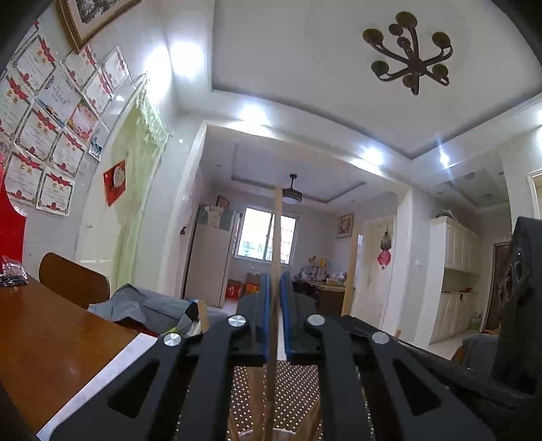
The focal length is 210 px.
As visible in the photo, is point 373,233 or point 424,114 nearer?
point 424,114

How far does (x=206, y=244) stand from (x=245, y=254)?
1300 millimetres

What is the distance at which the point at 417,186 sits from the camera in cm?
261.3

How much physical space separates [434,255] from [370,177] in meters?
1.546

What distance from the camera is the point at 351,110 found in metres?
1.793

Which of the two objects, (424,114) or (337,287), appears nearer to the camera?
(424,114)

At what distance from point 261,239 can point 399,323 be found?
332.7 cm

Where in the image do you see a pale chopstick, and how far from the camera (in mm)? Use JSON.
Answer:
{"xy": [277, 231], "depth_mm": 140}

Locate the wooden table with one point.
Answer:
[51,339]

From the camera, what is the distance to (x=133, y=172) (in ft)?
5.124

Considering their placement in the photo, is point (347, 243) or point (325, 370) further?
point (347, 243)

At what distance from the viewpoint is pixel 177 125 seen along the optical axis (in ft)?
6.850

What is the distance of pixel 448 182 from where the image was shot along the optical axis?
2.265 metres

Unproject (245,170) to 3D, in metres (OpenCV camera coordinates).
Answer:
(-0.525, -1.090, 3.908)

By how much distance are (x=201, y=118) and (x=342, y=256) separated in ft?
11.810

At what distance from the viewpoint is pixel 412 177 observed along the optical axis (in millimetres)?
2477

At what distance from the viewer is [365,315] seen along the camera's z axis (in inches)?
121.65

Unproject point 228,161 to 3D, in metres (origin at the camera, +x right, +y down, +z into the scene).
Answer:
(-0.791, -1.139, 3.502)

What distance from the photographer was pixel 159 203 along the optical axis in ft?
6.406
